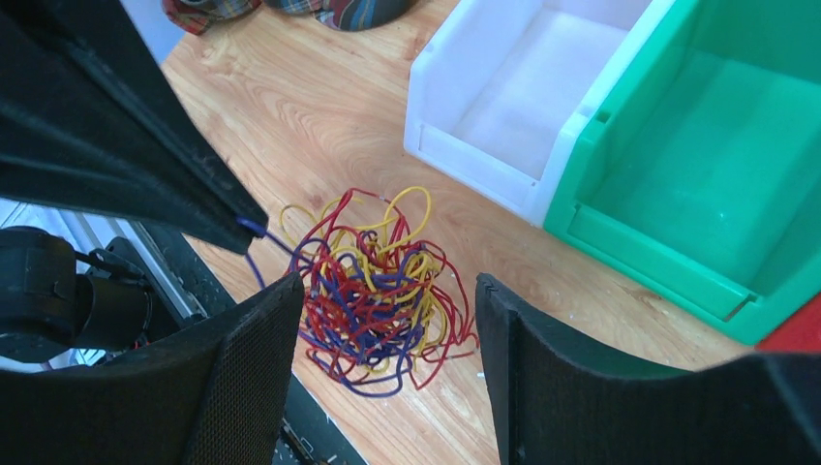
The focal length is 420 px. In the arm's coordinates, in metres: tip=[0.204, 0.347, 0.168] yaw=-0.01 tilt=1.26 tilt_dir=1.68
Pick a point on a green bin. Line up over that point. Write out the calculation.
Green bin: at (688, 198)
Where the gripper would land: (479, 335)
Error right in the picture ≈ 0.139 m
Error up in the picture ≈ 0.078 m
Picture right, in the arm's axes = (cos(yaw), sin(yaw)) = (cos(-0.01), sin(-0.01)) = (1.000, -0.010)
Picture up, in the arm's axes = (-sin(yaw), cos(yaw)) = (0.010, 1.000)
Move = error right * picture right + error up * picture up = 0.139 * (1.000, -0.010) + 0.078 * (0.010, 1.000) = (0.140, 0.077) m
Target = tip + move = (0.204, 0.347) + (0.140, 0.077) = (0.344, 0.424) m
Distance to move = sqrt(0.140^2 + 0.077^2) = 0.160 m
Lined up before moving (within 0.02 m)? 0.160 >= 0.02, so no
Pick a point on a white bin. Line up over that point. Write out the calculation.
White bin: at (523, 60)
Where the gripper would land: (479, 335)
Error right in the picture ≈ 0.051 m
Error up in the picture ≈ 0.214 m
Picture right, in the arm's axes = (cos(yaw), sin(yaw)) = (cos(-0.01), sin(-0.01)) = (1.000, -0.010)
Picture up, in the arm's axes = (-sin(yaw), cos(yaw)) = (0.010, 1.000)
Move = error right * picture right + error up * picture up = 0.051 * (1.000, -0.010) + 0.214 * (0.010, 1.000) = (0.053, 0.213) m
Target = tip + move = (0.204, 0.347) + (0.053, 0.213) = (0.257, 0.560) m
Distance to move = sqrt(0.053^2 + 0.213^2) = 0.219 m
Lined up before moving (within 0.02 m)? 0.219 >= 0.02, so no
